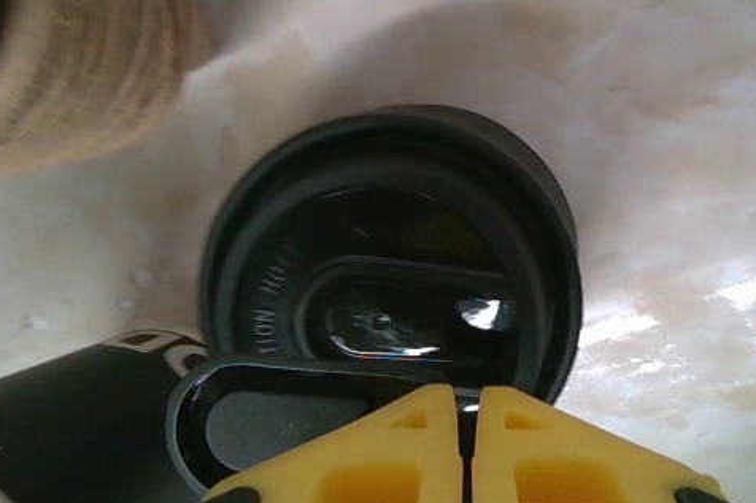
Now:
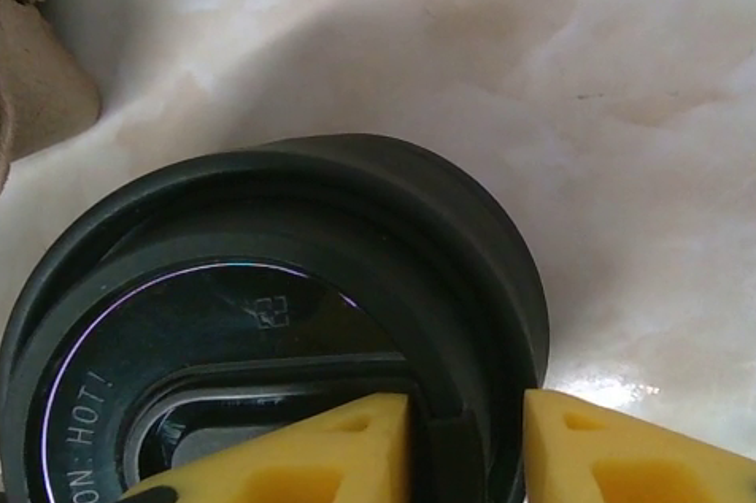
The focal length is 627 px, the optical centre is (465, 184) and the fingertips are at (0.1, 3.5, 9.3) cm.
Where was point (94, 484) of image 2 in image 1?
[273, 321]
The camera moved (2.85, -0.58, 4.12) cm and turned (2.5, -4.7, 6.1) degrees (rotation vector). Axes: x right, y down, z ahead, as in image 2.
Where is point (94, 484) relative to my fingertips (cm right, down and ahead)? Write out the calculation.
In image 1: (273, 321)
Lens distortion: small
Corrected for the turn = (273, 321) rotated by (-2.5, 4.7, -6.1) degrees = (343, 364)
Disparity in x = 343 - 94 = 249 px
Pixels from centre = 343 - 465 = -122 px
Depth = (focal length × move right - pixels from centre × move ahead) / disparity = (627 × 2.85 - (-122) × 4.12) / 249 = (1786.95 - (-502.64)) / 249 = 2289.59 / 249 = 9.2 cm
Right of the camera = (x - centre x) × depth / focal length = (94 - 465) × 9.2 / 627 = -5.4 cm
Down from the camera = (y - centre y) × depth / focal length = (484 - 184) × 9.2 / 627 = 4.4 cm
From the fingertips = (right, down, depth) - fingertips = (-5.4, 4.4, 9.2) - (0.1, 3.5, 9.3) = (-5.5, 0.9, -0.1) cm
If I closed now, would that point be between the fingertips? no
